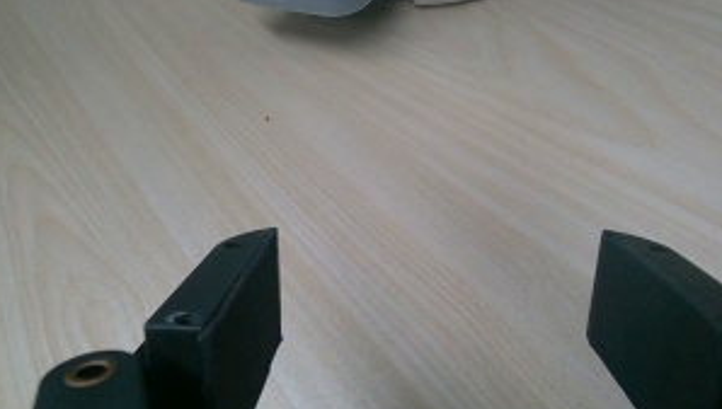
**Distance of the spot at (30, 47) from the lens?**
Maybe 29 centimeters.

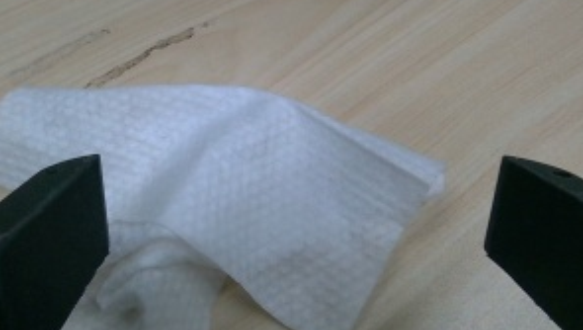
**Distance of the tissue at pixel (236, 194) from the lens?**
Maybe 13 centimeters.

